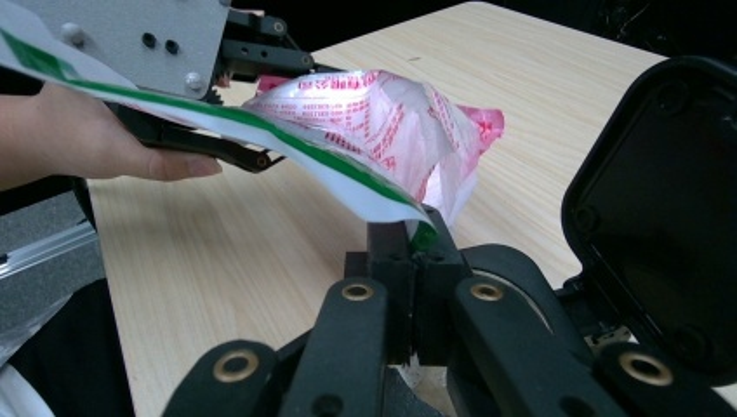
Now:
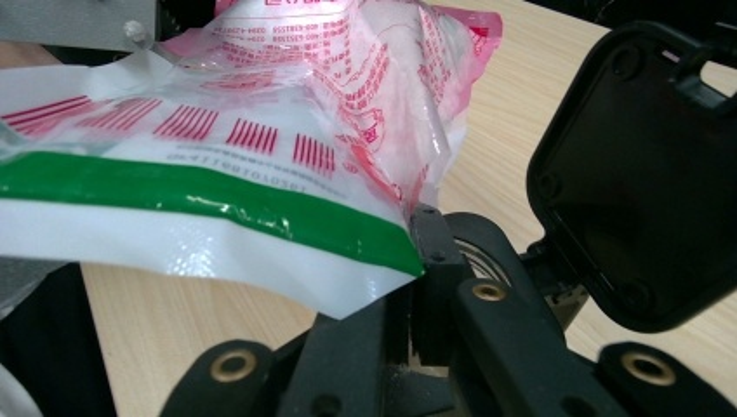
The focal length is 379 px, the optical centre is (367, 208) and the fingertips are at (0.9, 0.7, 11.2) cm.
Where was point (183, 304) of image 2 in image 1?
[207, 329]
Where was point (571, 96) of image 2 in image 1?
[611, 128]
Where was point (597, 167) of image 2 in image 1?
[640, 203]
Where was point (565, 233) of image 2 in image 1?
[605, 269]
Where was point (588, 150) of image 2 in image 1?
[630, 184]
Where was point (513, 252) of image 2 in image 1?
[548, 287]
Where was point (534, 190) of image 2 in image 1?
[570, 223]
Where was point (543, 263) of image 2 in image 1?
[580, 299]
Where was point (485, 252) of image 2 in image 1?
[518, 286]
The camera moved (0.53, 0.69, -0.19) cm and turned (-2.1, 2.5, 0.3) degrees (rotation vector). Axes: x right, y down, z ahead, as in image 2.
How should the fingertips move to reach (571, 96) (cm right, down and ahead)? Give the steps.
Match in image 1: (611, 128)
Lens distortion: small
Without the rotation = (611, 128) rotated by (2.1, -2.5, -0.3) degrees = (590, 114)
Disparity in x = 590 - 571 = 19 px
Pixels from centre = 590 - 367 = 223 px
Depth = (focal length * move right - pixels from centre * move ahead) / disparity = (379 * 0.53 - 223 * (-0.19)) / 19 = (200.87 - (-42.37)) / 19 = 243.24 / 19 = 12.8 cm
Right of the camera = (x - centre x) * depth / focal length = (571 - 367) * 12.8 / 379 = 6.9 cm
Down from the camera = (y - centre y) * depth / focal length = (96 - 208) * 12.8 / 379 = -3.8 cm
From the fingertips = (right, down, depth) - fingertips = (6.9, -3.8, 12.8) - (0.9, 0.7, 11.2) = (6.0, -4.5, 1.6) cm
Between the fingers? no
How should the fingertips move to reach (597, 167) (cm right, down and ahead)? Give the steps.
Match in image 1: (640, 203)
Lens distortion: small
Without the rotation = (640, 203) rotated by (2.1, -2.5, -0.3) degrees = (616, 188)
Disparity in y = 188 - 167 = 21 px
Pixels from centre = 188 - 208 = -20 px
Depth = (focal length * move down - pixels from centre * move ahead) / disparity = (379 * 0.69 - (-20) * (-0.19)) / 21 = (261.51 - 3.8) / 21 = 257.71 / 21 = 12.3 cm
Right of the camera = (x - centre x) * depth / focal length = (597 - 367) * 12.3 / 379 = 7.5 cm
Down from the camera = (y - centre y) * depth / focal length = (167 - 208) * 12.3 / 379 = -1.3 cm
From the fingertips = (right, down, depth) - fingertips = (7.5, -1.3, 12.3) - (0.9, 0.7, 11.2) = (6.6, -2.0, 1.1) cm
Between the fingers? no
